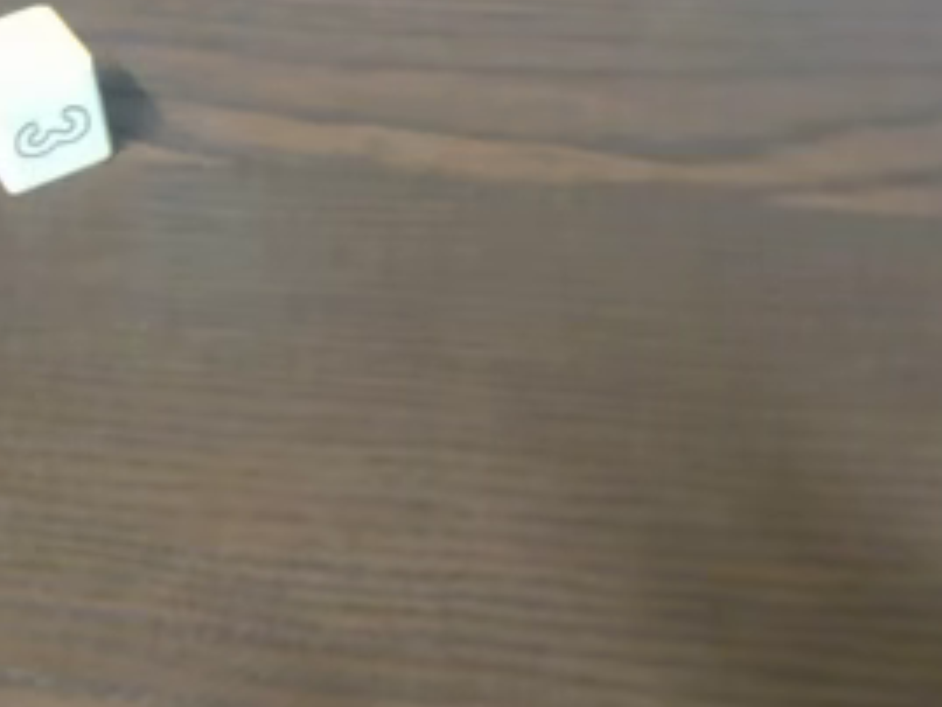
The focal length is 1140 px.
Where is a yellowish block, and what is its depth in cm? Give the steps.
Location: (26, 96)
Edges: (0, 15), (60, 175)
Span in the image = √((60 - 0)² + (175 - 15)²) = 171 px
Real span ≈ 4.1 cm
Distance = focal length · real span / span in the image = 1140 · 4.1 / 171 = 27.3 cm
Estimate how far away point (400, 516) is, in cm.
23.9
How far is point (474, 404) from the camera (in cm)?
25.6
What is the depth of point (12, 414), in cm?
25.5
